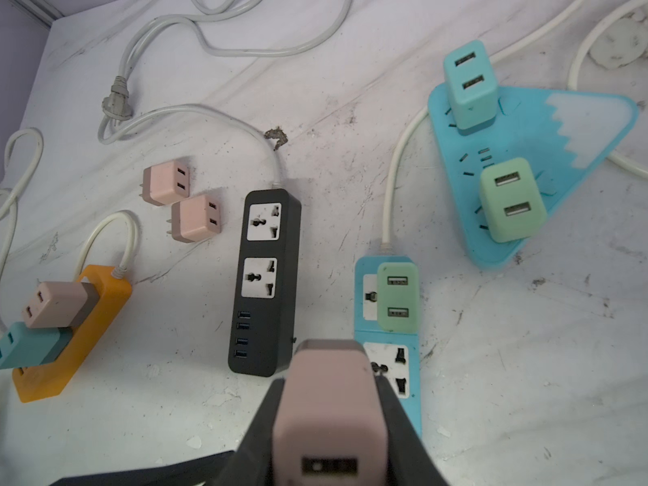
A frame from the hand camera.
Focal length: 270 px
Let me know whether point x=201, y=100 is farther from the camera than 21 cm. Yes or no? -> Yes
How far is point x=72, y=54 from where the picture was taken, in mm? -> 482 mm
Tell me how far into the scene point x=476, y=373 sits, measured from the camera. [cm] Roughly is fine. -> 22 cm
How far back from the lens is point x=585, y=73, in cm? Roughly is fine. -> 23 cm
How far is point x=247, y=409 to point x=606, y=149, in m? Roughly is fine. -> 0.34 m
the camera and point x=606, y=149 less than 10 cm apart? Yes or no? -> No
